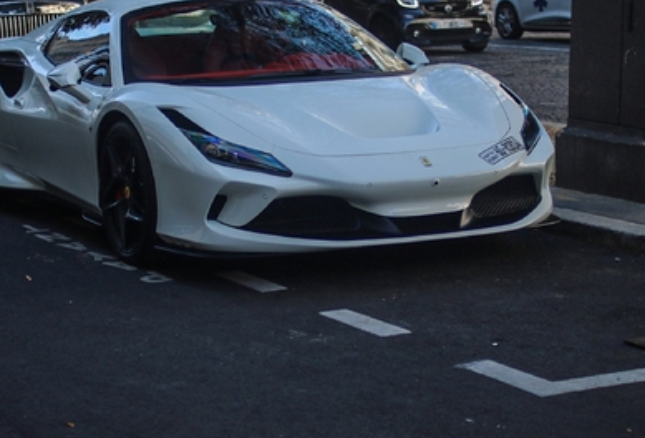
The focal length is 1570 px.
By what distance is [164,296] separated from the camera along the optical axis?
6.84 meters

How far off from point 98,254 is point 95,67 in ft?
3.27

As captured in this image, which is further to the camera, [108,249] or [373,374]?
[108,249]

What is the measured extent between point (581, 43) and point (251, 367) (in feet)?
14.2

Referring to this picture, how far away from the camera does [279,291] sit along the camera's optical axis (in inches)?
272

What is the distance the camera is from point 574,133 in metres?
9.32

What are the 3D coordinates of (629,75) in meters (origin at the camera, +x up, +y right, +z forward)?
(0.81, 1.74, 8.89)

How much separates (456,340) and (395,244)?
1.02m

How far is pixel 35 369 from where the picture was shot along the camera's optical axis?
5641mm

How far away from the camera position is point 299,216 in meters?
6.87

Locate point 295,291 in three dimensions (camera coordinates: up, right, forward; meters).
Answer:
(-0.32, -0.12, 6.90)

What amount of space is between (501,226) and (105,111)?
1981mm

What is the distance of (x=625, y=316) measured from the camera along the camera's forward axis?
253 inches

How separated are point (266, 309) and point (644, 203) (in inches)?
117

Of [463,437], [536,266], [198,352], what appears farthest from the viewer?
[536,266]

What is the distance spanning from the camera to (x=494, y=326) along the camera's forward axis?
6.23 m

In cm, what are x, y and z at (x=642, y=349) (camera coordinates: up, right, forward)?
(-48, 119, 586)

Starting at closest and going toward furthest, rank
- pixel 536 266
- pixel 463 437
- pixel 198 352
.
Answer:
pixel 463 437 → pixel 198 352 → pixel 536 266

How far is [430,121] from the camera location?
7331mm

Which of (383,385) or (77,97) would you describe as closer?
(383,385)

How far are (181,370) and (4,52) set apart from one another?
409 cm

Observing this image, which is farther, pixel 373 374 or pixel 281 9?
pixel 281 9

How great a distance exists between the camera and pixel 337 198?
269 inches
